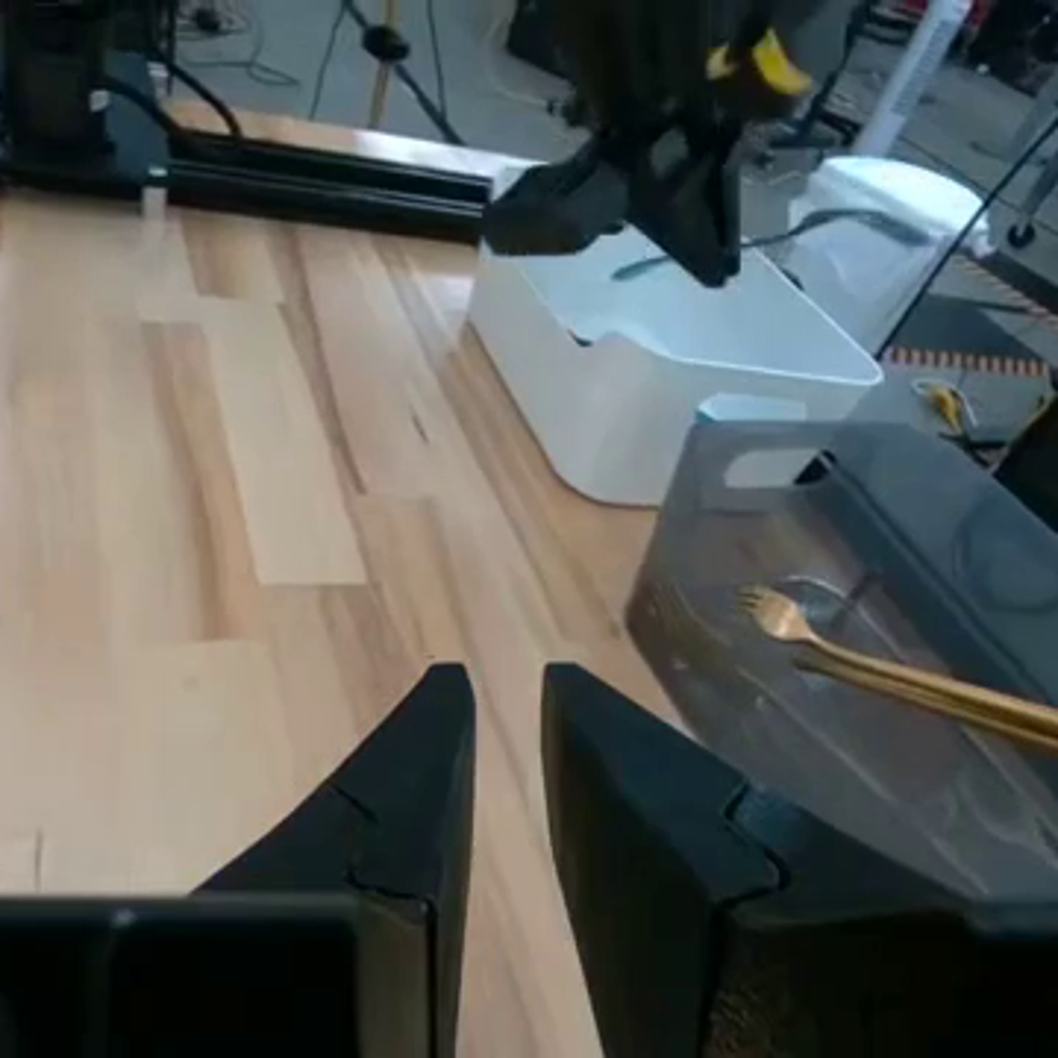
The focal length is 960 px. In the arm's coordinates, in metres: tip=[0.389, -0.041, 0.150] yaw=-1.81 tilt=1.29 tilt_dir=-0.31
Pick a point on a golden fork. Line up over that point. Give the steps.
Golden fork: pixel (1024, 715)
Where the gripper would land: below the picture
Error right in the picture ≈ 0.213 m
Error up in the picture ≈ 0.133 m
Picture right, in the arm's axes = (cos(yaw), sin(yaw)) = (cos(-1.81), sin(-1.81)) = (-0.237, -0.972)
Picture up, in the arm's axes = (-sin(yaw), cos(yaw)) = (0.972, -0.237)
Move = error right × picture right + error up × picture up = 0.213 × (-0.237, -0.972) + 0.133 × (0.972, -0.237) = (0.079, -0.239) m
New position = tip + move = (0.389, -0.041) + (0.079, -0.239) = (0.468, -0.280) m
Distance to move = √(0.079² + (-0.239)²) = 0.252 m
Already lined up (within 0.02 m)? 0.252 ≥ 0.02, so no
